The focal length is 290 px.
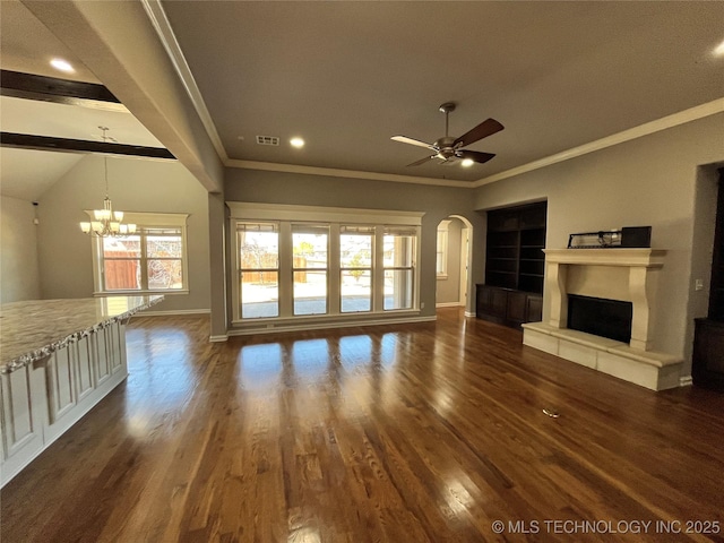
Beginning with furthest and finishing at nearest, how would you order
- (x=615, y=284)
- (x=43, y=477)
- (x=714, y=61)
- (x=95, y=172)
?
(x=95, y=172) → (x=615, y=284) → (x=714, y=61) → (x=43, y=477)

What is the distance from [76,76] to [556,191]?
628cm

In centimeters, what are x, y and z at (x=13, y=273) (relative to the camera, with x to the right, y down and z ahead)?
(-695, 3, 572)

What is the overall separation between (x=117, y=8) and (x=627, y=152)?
538cm

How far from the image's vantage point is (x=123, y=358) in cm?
357

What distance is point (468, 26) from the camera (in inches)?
81.7

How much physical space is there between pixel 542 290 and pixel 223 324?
621 cm

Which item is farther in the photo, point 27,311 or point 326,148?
point 326,148

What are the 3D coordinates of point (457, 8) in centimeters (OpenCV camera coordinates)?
(64, -175, 191)

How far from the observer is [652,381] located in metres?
3.29

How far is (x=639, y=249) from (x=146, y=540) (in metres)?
5.15

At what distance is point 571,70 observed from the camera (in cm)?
259

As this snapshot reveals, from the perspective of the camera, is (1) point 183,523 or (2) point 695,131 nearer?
(1) point 183,523

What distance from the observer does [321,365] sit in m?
3.92

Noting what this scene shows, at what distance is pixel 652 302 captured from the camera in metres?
3.49

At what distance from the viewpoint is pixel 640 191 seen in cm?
376

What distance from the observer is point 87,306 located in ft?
10.2

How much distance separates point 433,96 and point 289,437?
140 inches

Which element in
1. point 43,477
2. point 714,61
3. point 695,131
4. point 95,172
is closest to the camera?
point 43,477

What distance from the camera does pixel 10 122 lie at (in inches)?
162

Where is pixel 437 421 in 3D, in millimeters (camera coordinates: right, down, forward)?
(689, 1373, 2633)

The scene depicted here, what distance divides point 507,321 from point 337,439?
5089mm
